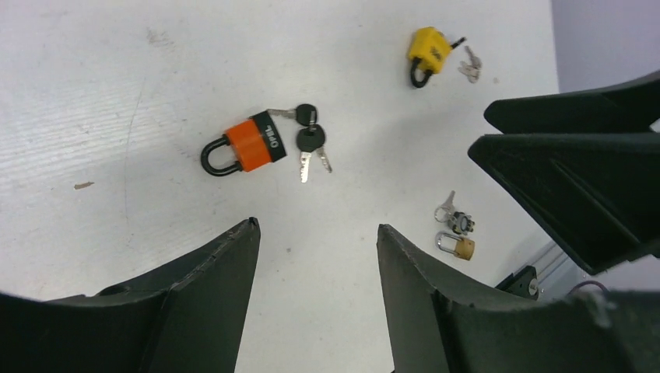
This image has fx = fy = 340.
(1) Check whether the end effector's approach axis comes within 2in of the orange-and-black padlock at (253, 137). Answer yes or no.
Solution: No
(2) What about the yellow padlock at (432, 48), within 27in of the jaw tips? Answer yes or no.
Solution: Yes
(3) How far should I advance the hand so its fingertips are level with the key at (310, 139), in inches?
Solution: Close to 7.0in.
(4) How far must I translate sideways so my jaws align with the key at (310, 139), in inches?
Solution: For the key at (310, 139): 0.6in to the left.
